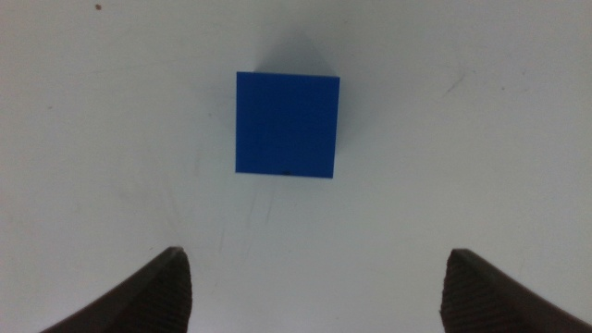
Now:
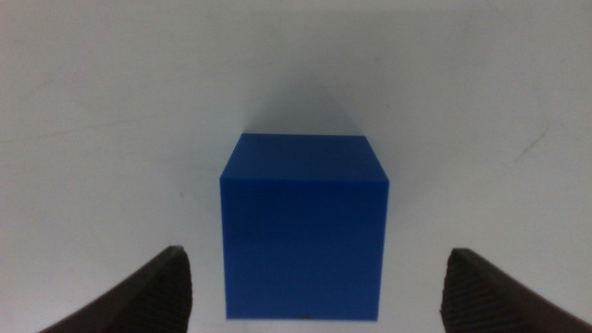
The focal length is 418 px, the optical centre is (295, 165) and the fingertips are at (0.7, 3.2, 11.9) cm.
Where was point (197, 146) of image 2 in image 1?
[223, 80]
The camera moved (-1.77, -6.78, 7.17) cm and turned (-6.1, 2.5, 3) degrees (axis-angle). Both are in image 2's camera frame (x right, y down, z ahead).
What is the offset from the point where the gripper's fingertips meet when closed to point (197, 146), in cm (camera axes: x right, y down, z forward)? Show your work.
Same point in image 1: (223, 80)
Lens distortion: small
Without the rotation = (223, 80) rotated by (6.1, -2.5, -3) degrees = (196, 36)
Shift in y = 36 - 146 = -110 px
Pixels from centre = 36 - 165 = -129 px
Depth = (focal length · move down - pixels from centre · move ahead) / shift = (418 · (-6.78) - (-129) · 7.17) / (-110) = (-2834.04 - (-924.93)) / (-110) = -1909.11 / (-110) = 17.4 cm
Right of the camera = (x - centre x) · depth / focal length = (197 - 295) · 17.4 / 418 = -4.1 cm
Down from the camera = (y - centre y) · depth / focal length = (146 - 165) · 17.4 / 418 = -0.8 cm
From the fingertips = (right, down, depth) - fingertips = (-4.1, -0.8, 17.4) - (0.7, 3.2, 11.9) = (-4.8, -4.0, 5.5) cm
Is that point where the fingertips would close? no
